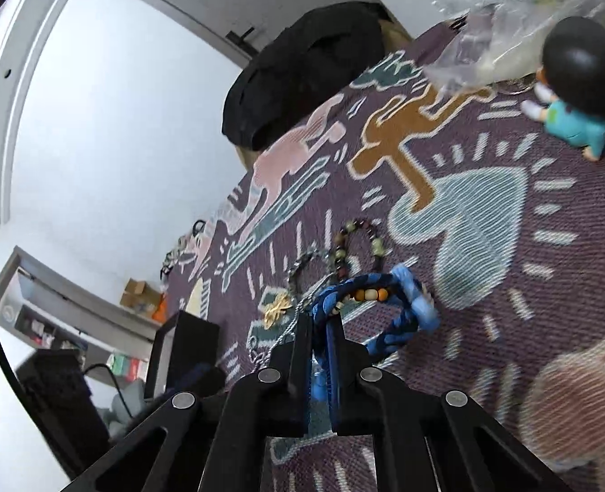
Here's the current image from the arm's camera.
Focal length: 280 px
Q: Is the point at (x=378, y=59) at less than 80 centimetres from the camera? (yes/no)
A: yes
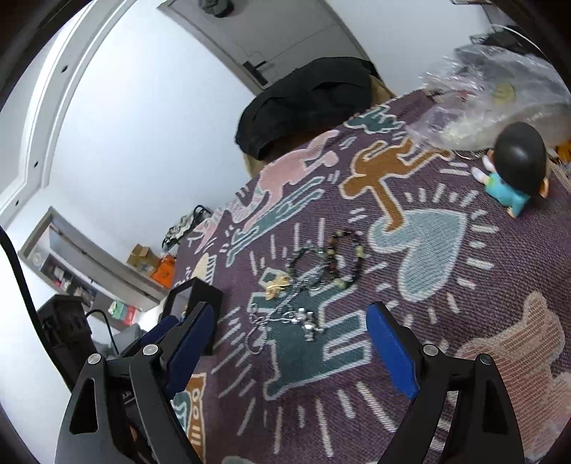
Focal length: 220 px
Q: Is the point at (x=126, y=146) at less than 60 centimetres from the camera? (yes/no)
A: no
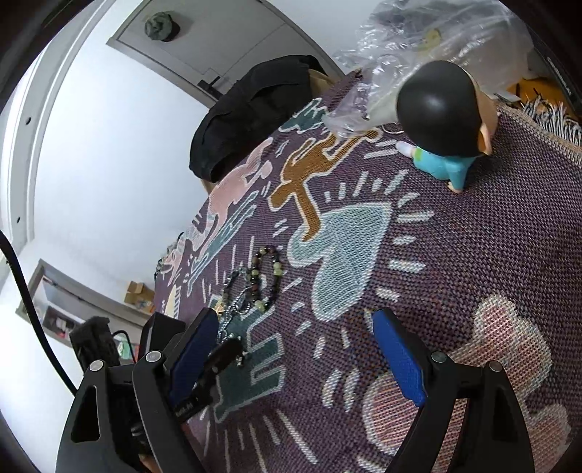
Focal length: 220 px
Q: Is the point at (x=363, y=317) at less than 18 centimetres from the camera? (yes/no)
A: yes
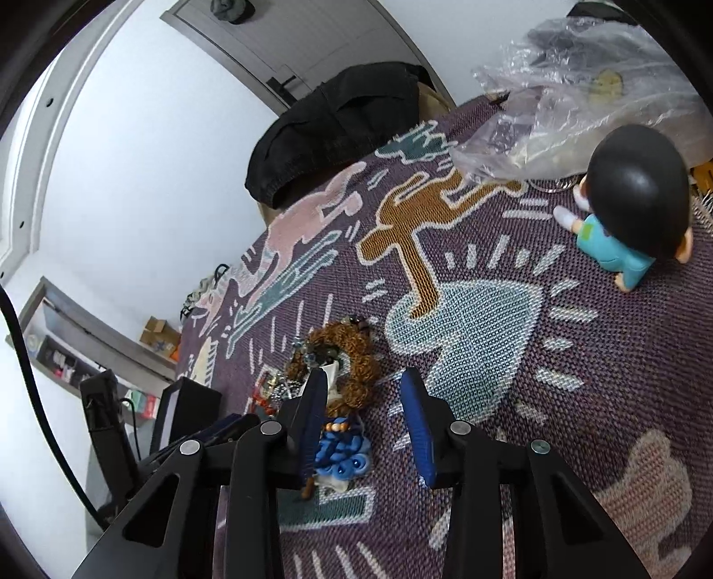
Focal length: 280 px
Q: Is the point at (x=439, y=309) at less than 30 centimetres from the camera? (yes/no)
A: yes
